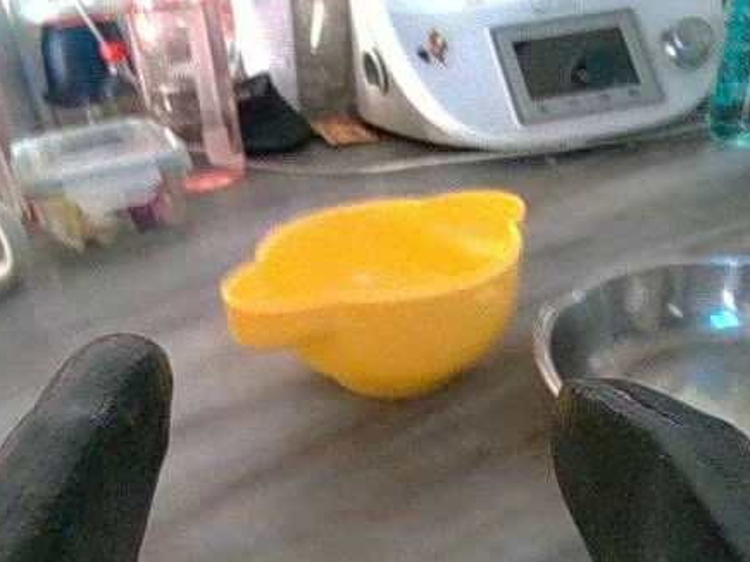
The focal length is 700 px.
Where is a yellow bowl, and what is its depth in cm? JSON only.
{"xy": [331, 268], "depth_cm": 31.4}
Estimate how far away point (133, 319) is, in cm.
38.0
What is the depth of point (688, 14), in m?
0.552
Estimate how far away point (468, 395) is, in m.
0.276
